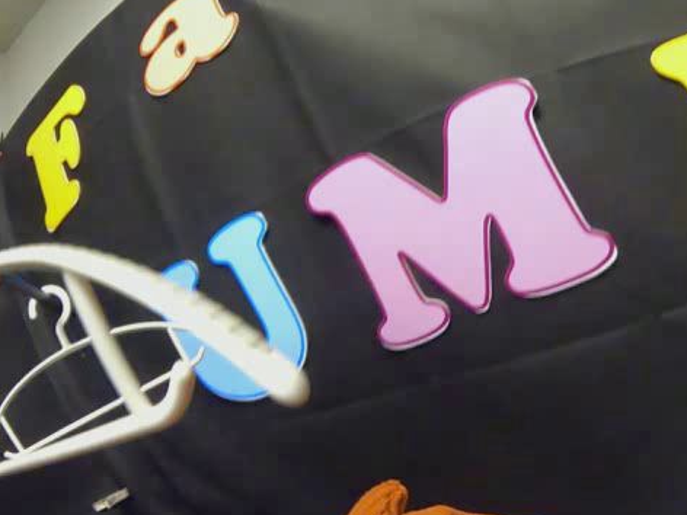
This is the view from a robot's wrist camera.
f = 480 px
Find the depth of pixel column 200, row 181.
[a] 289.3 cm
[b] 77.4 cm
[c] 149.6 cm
[b]
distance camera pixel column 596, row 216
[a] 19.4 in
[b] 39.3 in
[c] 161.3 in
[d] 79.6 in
[a]
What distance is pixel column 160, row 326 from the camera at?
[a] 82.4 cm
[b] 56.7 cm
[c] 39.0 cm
[a]
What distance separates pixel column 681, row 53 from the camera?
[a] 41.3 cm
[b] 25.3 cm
[a]
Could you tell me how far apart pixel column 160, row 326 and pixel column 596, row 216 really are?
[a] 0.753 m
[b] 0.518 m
[a]
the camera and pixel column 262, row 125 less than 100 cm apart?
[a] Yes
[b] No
[a]
